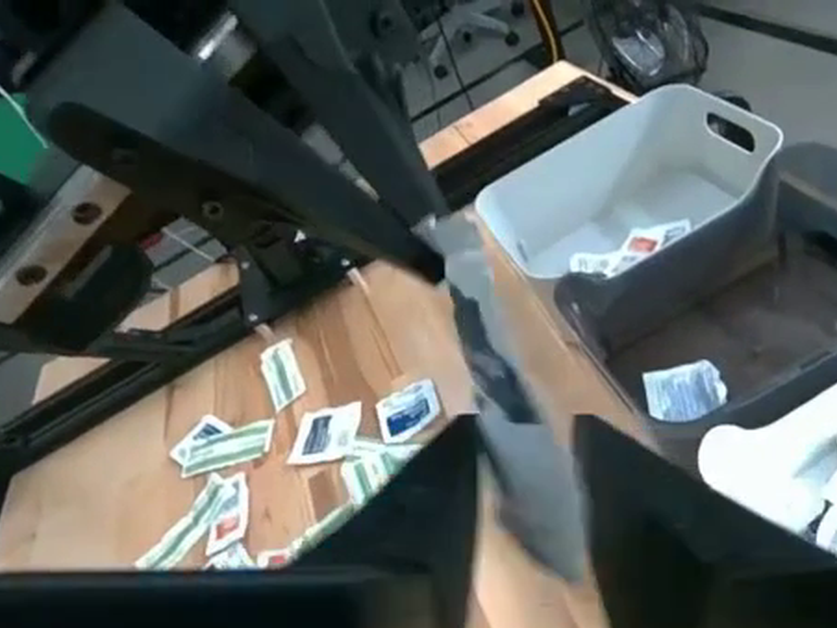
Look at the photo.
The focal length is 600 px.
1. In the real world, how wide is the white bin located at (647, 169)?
Somewhere near 9.6 cm.
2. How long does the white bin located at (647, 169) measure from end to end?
Around 20.7 cm, longest side.
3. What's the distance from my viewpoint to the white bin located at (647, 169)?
Roughly 51.4 cm.
